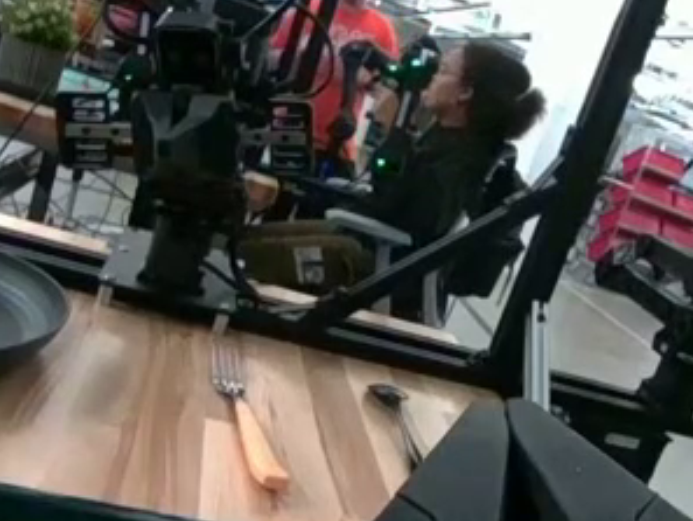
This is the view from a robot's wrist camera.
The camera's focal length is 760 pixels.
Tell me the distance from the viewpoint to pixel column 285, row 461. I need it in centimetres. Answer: 53.6 centimetres.
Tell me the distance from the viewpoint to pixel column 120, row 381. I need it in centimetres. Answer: 58.1 centimetres.
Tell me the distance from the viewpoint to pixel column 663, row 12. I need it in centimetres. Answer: 73.3 centimetres.
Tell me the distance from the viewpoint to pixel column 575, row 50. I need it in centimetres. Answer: 486.5 centimetres.
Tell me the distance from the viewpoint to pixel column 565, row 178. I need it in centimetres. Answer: 76.3 centimetres.
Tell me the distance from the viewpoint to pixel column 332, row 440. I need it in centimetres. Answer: 59.0 centimetres.
